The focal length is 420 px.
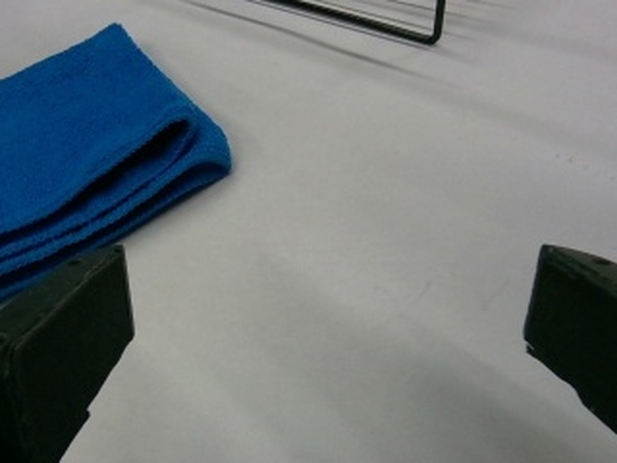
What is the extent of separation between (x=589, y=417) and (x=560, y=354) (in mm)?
48

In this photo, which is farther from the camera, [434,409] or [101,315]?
[434,409]

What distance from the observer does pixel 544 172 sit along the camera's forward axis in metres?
0.166

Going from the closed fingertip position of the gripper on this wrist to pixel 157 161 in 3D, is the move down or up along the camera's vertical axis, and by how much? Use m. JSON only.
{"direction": "up", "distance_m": 0.037}

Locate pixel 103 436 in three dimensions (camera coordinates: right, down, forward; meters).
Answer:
(-0.064, 0.064, 0.126)

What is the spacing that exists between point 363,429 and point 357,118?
135 millimetres

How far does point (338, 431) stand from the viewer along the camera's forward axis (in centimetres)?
12.1

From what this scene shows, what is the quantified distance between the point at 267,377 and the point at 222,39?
0.697 ft

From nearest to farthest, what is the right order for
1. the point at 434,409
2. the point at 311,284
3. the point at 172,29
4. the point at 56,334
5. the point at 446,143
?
the point at 56,334 < the point at 434,409 < the point at 311,284 < the point at 446,143 < the point at 172,29

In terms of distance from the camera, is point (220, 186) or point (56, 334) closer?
point (56, 334)

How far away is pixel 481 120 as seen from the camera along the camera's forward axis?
187 millimetres

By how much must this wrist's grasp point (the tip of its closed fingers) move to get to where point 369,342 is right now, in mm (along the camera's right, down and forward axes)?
(16, 29, 22)

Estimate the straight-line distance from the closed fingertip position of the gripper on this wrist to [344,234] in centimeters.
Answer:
4.9

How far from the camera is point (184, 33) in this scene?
27.1 cm

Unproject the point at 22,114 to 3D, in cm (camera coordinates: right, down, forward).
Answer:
(-15.2, -6.2, 21.3)

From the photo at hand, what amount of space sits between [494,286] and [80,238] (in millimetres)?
154

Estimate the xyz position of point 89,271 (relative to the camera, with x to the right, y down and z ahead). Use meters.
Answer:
(-0.039, 0.007, 0.073)

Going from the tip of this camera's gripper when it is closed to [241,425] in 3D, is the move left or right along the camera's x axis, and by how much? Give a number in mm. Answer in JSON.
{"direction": "left", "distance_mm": 23}

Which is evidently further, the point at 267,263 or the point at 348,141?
the point at 348,141

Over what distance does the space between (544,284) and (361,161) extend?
10.7cm

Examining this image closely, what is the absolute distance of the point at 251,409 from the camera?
0.415 feet

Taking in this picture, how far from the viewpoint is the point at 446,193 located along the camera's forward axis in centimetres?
16.6

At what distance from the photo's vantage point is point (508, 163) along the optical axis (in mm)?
171

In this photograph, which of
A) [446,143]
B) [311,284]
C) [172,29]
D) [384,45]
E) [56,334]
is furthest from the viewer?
[172,29]

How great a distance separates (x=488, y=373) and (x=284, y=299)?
0.068 m

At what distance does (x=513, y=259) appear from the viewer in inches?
5.74

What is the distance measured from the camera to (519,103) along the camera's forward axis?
0.626ft
